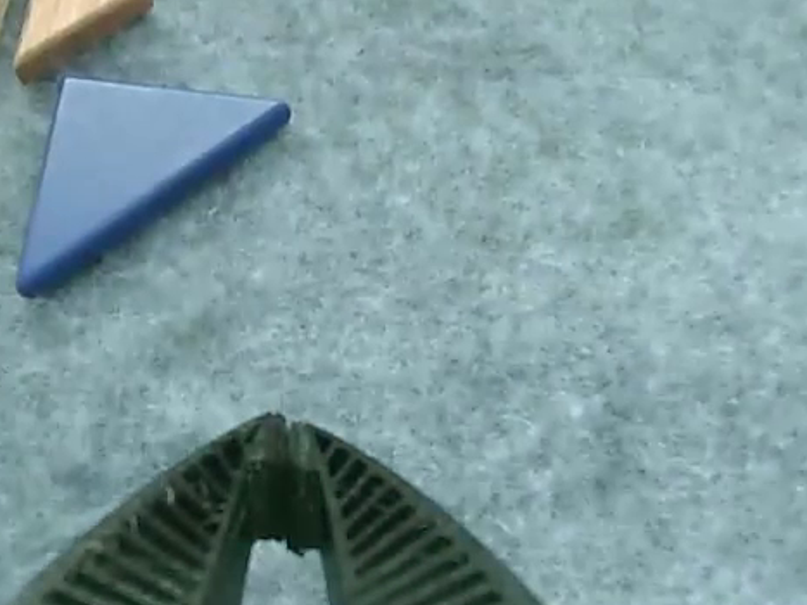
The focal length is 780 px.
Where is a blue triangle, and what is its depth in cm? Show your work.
Pixel: (130, 147)
Edge pixels: (66, 76), (163, 213)
Size in pixels = sqrt((163 - 66)^2 + (213 - 76)^2) = 168 px
Physical size ≈ 3.6 cm
Distance from the camera = focal length * physical size / size in pixels = 780 * 3.6 / 168 = 16.7 cm
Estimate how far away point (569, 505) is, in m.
0.148
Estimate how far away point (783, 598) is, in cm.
14.5
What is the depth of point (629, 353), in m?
0.157
